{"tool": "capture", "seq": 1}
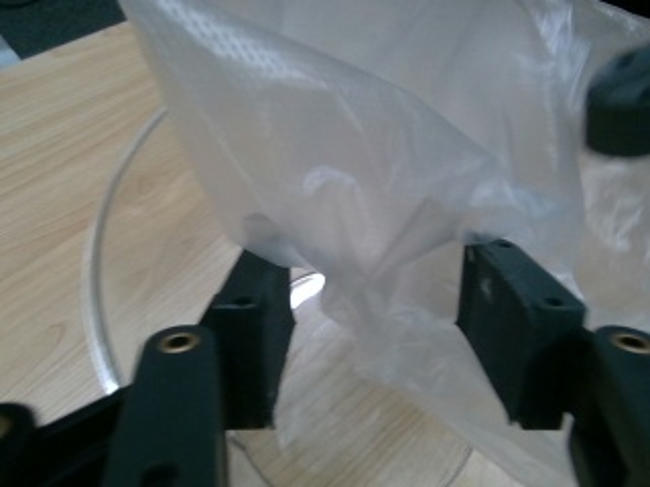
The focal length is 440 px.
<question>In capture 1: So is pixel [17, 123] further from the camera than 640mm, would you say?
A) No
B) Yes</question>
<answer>A</answer>
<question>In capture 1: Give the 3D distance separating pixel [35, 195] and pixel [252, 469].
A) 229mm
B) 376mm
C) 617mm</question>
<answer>A</answer>
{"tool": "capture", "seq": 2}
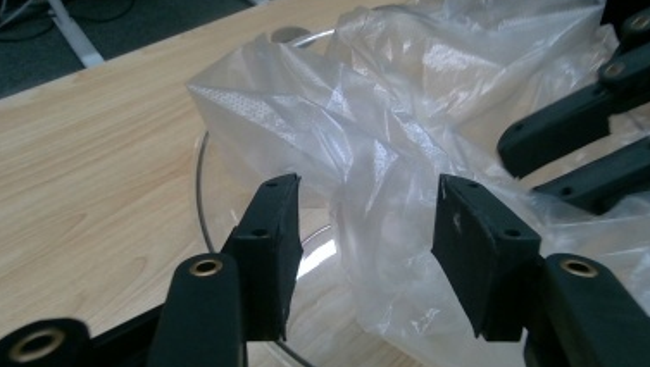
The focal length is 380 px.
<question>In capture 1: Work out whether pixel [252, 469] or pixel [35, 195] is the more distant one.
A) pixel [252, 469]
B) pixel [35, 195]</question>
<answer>B</answer>
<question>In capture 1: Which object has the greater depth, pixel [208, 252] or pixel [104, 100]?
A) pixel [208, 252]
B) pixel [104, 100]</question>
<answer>B</answer>
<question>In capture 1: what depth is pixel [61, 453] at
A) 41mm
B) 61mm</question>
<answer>B</answer>
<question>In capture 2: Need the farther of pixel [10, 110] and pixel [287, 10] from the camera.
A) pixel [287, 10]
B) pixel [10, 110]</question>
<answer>A</answer>
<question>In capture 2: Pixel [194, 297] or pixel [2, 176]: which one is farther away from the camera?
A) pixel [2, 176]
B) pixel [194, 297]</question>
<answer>A</answer>
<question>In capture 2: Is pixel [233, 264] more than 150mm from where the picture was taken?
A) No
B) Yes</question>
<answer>A</answer>
